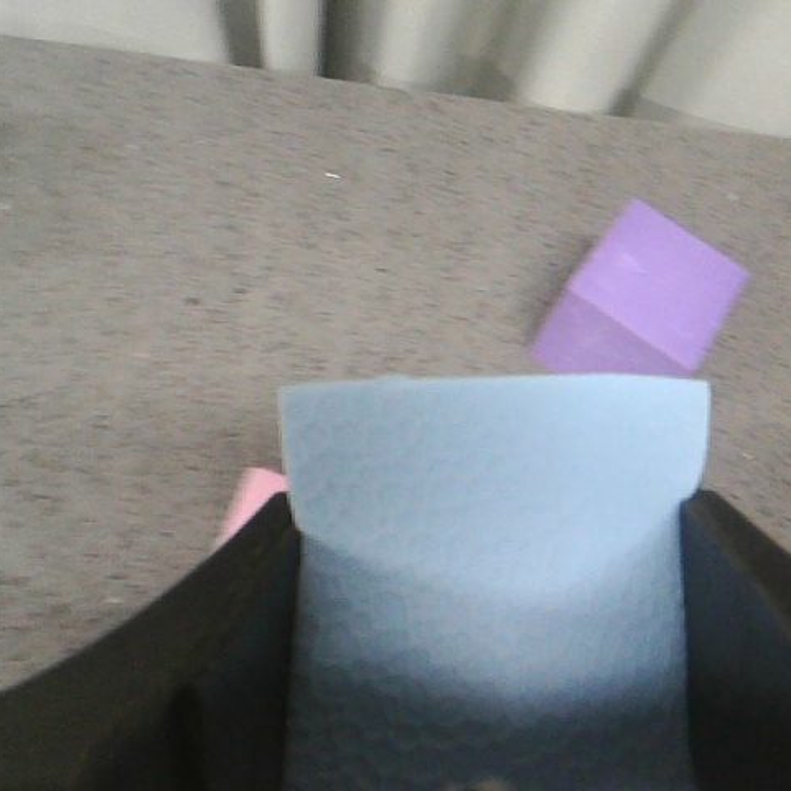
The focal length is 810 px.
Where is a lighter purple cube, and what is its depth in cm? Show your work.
Position in the image: (645, 305)
Edges: (576, 273), (706, 351)
Span in pixels = sqrt((706 - 576)^2 + (351 - 273)^2) = 152 px
Real span ≈ 5.9 cm
Depth = focal length * real span / span in pixels = 810 * 5.9 / 152 = 31.4 cm
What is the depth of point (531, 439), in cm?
10.4
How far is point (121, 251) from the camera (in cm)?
33.8
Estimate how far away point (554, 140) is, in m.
0.427
